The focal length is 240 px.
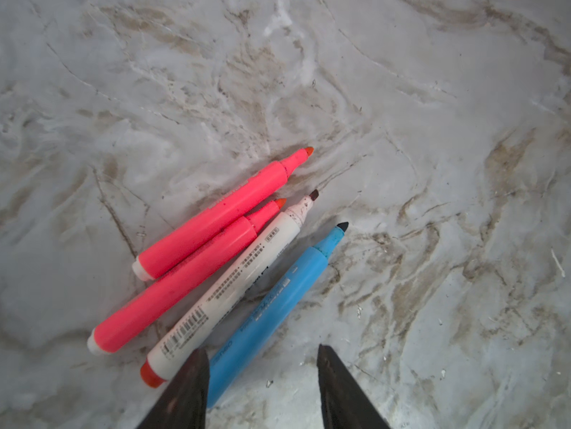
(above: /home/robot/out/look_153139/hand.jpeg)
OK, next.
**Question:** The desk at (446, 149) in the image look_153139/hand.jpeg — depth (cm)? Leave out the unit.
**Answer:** 18.3

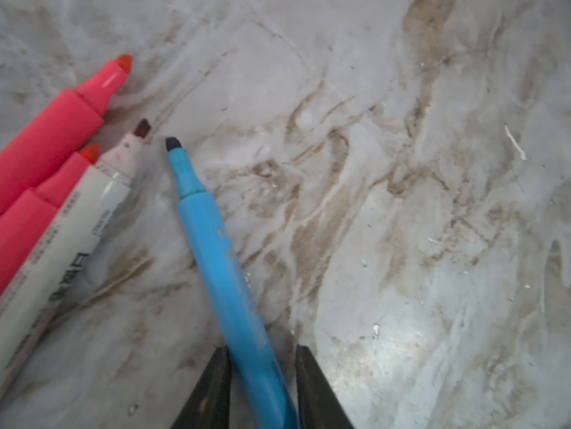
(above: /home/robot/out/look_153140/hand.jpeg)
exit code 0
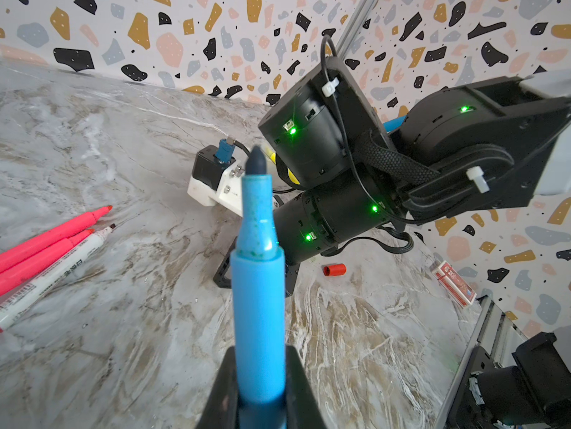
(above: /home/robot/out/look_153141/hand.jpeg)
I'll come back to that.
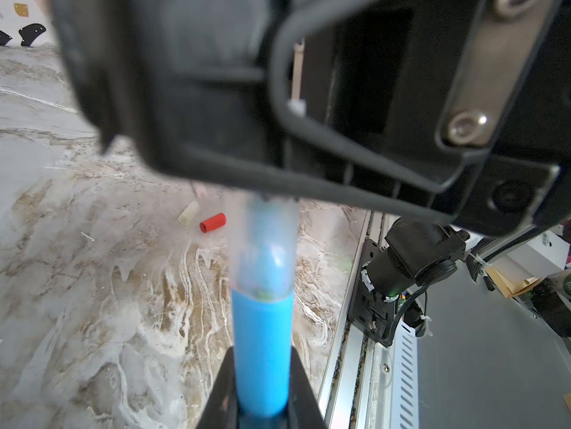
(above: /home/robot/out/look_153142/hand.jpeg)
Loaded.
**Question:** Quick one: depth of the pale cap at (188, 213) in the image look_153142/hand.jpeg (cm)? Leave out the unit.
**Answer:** 34.2

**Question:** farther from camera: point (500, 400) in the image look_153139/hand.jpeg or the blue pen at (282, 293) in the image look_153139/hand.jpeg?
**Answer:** point (500, 400) in the image look_153139/hand.jpeg

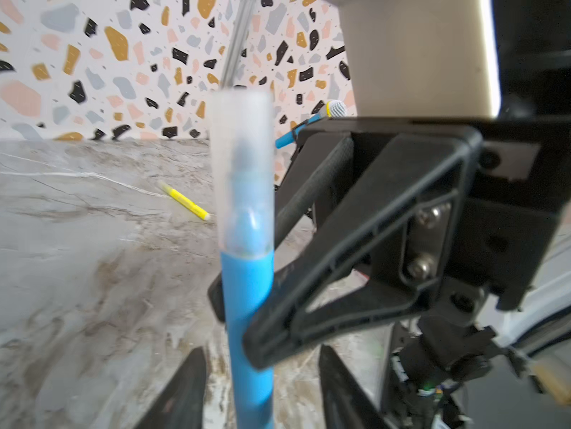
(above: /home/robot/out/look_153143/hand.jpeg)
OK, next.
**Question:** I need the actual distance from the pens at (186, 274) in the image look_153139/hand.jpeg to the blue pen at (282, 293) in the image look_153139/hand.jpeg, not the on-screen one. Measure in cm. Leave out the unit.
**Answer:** 5.2

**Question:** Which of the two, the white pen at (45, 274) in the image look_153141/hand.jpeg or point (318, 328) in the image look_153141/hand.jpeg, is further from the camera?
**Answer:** point (318, 328) in the image look_153141/hand.jpeg

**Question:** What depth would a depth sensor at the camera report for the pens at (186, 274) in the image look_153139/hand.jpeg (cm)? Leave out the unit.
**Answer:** 12.2

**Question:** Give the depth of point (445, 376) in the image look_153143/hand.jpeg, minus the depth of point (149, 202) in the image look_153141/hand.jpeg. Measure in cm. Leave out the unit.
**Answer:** 5.1

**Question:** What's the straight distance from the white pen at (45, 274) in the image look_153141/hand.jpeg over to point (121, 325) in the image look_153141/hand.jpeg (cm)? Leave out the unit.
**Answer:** 7.7

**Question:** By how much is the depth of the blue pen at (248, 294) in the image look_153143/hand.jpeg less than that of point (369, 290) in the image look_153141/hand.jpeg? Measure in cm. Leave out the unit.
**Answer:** 36.3

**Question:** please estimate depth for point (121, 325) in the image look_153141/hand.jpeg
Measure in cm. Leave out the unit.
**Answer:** 21.3

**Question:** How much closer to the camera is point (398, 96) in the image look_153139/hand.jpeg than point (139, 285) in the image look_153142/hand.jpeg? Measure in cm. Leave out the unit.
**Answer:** 6.1

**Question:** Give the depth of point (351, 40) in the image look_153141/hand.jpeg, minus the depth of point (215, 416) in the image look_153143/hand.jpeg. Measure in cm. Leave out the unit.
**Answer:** 50.7

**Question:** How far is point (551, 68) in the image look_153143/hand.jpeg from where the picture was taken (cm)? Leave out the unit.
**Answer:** 11.4

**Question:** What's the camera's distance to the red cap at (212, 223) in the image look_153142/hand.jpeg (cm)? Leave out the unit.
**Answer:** 33.9

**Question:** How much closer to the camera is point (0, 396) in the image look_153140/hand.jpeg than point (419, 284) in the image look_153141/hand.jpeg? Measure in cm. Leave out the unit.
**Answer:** 45.0

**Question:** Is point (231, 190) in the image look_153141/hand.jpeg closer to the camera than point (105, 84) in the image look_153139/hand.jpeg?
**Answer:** no

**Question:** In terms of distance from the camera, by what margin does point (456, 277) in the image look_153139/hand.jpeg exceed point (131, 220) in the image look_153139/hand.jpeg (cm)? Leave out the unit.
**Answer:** 2.7

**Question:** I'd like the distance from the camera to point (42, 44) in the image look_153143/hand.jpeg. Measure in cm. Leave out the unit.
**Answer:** 39.8

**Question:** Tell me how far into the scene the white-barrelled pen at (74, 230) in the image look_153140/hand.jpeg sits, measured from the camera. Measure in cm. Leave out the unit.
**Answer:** 7.7

